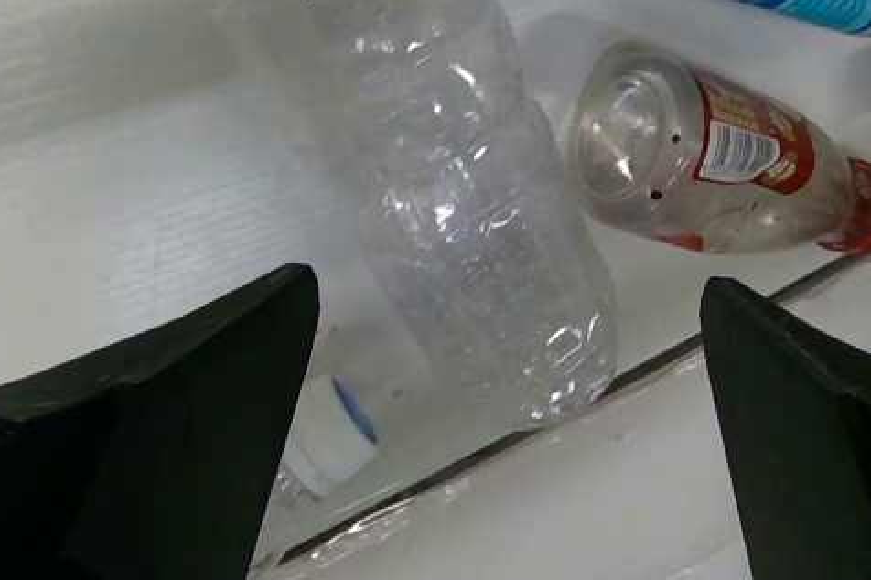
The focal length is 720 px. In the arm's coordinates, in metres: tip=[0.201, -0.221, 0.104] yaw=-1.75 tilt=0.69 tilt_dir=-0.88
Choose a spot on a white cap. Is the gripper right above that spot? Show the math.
White cap: pixel (333, 441)
Where the gripper would land: (378, 162)
Offset right in the picture ≈ -0.029 m
Offset up in the picture ≈ -0.069 m
Picture right, in the arm's axes = (cos(yaw), sin(yaw)) = (cos(-1.75), sin(-1.75)) = (-0.178, -0.984)
Picture up, in the arm's axes = (-sin(yaw), cos(yaw)) = (0.984, -0.178)
Move = offset right × picture right + offset up × picture up = -0.029 × (-0.178, -0.984) + (-0.069) × (0.984, -0.178) = (-0.063, 0.041) m
Goal = tip + move = (0.201, -0.221) + (-0.063, 0.041) = (0.138, -0.180) m
Distance to move = √((-0.063)² + 0.041²) = 0.075 m
Lined up (within 0.02 m)? 0.075 ≥ 0.02, so no
